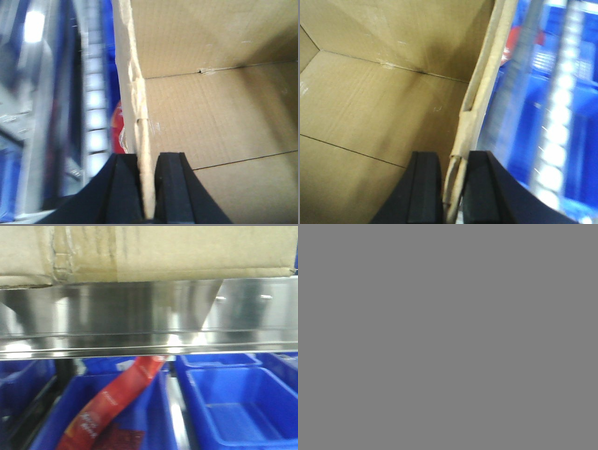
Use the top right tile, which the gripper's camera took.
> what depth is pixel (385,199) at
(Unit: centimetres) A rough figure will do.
28 cm.
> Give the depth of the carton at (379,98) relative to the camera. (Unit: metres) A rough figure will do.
0.35 m.
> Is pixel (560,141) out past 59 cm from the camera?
No.
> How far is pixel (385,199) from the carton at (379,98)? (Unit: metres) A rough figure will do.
0.14 m.
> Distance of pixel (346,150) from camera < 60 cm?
Yes.
